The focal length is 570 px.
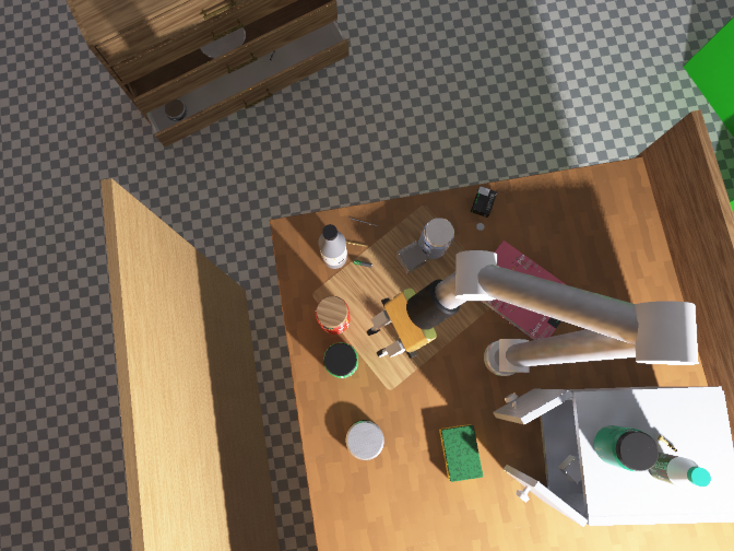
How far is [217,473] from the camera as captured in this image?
140.5 cm

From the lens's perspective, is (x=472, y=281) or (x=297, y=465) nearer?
(x=472, y=281)

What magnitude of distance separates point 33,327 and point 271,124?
1281 mm

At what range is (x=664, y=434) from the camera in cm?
108.6

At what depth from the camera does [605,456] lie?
3.390 ft

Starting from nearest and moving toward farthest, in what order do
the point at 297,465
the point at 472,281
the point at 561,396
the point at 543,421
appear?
the point at 472,281 → the point at 561,396 → the point at 543,421 → the point at 297,465

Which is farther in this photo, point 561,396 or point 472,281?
point 561,396

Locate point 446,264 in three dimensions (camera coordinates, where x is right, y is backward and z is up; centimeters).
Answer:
(18.8, -137.3, 2.8)

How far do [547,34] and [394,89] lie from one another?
0.698 m

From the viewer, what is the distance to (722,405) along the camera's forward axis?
1098 mm

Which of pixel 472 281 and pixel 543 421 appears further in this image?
pixel 543 421

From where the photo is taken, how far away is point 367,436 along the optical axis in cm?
126.1

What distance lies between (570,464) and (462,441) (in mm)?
228

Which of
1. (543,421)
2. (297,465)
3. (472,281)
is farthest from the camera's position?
(297,465)

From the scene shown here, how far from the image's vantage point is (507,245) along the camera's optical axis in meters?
1.351

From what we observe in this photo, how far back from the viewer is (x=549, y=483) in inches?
49.94

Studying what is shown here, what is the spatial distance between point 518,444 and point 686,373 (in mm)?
416

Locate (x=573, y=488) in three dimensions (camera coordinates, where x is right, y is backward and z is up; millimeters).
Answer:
(449, -1268, -463)

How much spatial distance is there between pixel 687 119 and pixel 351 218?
75.2 cm

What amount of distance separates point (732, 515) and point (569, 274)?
0.561m

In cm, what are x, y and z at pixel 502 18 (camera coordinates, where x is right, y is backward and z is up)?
(58.4, -249.3, 111.2)

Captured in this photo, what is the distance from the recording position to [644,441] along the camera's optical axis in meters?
0.983

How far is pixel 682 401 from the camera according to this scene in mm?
1097
